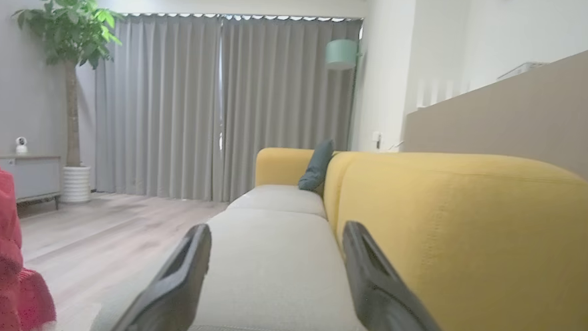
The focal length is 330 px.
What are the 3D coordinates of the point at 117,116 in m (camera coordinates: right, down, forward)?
(-2.105, -0.591, 3.875)

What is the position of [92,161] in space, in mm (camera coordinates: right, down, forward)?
(-2398, -55, 3787)

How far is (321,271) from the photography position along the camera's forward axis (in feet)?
2.765

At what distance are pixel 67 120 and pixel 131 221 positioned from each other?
1.444m

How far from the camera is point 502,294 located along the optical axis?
0.483 meters

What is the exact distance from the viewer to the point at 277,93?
12.568 feet

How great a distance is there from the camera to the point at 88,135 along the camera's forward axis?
370.4cm

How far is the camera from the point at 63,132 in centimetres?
327.4

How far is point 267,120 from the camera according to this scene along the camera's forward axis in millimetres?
3846

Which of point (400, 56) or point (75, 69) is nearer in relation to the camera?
point (400, 56)

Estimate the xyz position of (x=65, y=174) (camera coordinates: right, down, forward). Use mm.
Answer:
(-2193, 74, 3017)

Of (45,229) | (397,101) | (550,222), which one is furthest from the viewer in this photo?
(45,229)

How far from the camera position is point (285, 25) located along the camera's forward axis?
381.7 cm

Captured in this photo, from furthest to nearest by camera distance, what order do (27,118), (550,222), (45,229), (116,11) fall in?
(116,11), (27,118), (45,229), (550,222)

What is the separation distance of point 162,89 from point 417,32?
297.5 cm

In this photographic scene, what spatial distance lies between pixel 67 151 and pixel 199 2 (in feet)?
7.041

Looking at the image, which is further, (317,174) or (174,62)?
(174,62)

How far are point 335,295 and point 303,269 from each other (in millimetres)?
129

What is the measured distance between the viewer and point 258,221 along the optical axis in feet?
4.314

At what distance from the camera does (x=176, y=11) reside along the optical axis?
12.390ft

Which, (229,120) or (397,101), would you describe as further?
(229,120)

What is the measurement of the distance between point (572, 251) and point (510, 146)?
1.397 ft

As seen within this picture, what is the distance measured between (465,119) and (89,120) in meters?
3.943
